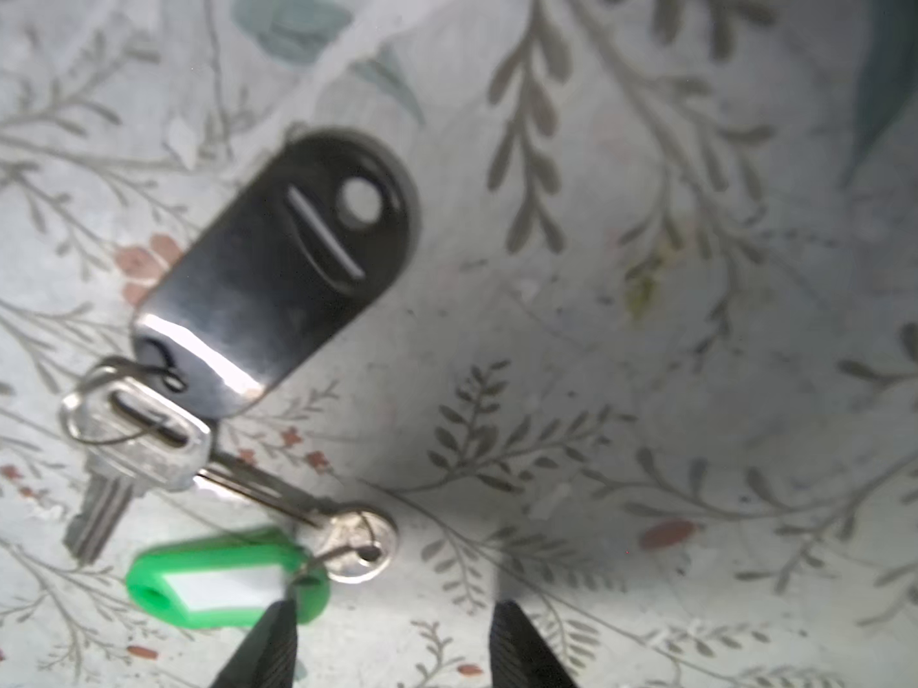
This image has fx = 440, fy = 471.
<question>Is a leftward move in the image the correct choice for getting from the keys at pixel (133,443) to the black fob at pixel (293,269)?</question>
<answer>no</answer>
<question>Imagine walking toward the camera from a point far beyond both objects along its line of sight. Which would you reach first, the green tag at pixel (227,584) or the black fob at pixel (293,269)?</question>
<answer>the green tag</answer>
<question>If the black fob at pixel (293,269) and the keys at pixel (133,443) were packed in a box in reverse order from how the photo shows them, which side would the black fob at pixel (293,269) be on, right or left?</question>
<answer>left</answer>
